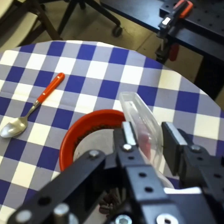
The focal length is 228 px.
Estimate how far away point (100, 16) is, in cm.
162.4
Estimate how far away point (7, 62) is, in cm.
59.9
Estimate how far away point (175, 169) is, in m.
0.138
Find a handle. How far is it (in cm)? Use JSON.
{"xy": [50, 88], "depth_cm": 53.0}
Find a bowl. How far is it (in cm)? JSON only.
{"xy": [68, 149], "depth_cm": 42.3}
